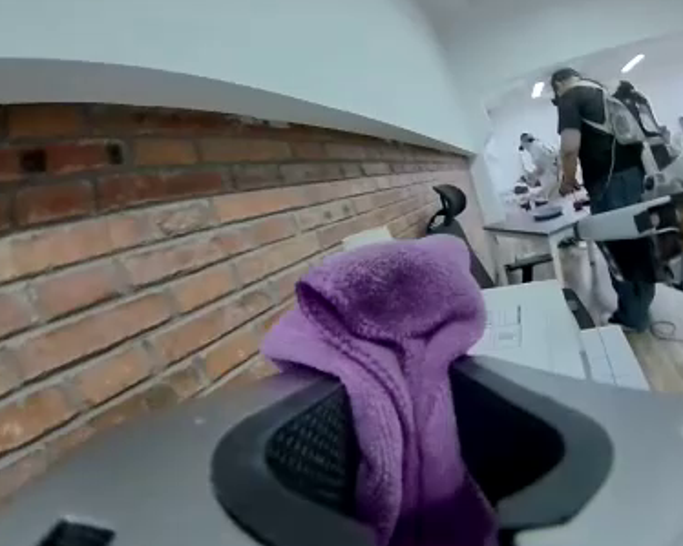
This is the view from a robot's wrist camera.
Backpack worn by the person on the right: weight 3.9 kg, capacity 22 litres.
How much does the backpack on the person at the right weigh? 3.9 kg
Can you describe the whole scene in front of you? I'm in a bright indoor workspace with a brick wall along the left and white surfaces above it. A purple cloth is close to me in the middle, with a grey surface beneath it. In the background on the right, a person wearing a cap and a backpack stands by a table, with someone in white further back.
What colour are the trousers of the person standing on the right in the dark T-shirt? The person's trousers are dark blue.
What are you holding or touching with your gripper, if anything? I'm holding a fuzzy purple cloth.
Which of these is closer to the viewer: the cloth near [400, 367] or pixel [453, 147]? Weighing the cloth near [400, 367] against pixel [453, 147] for camera distance, the nearer is the cloth near [400, 367].
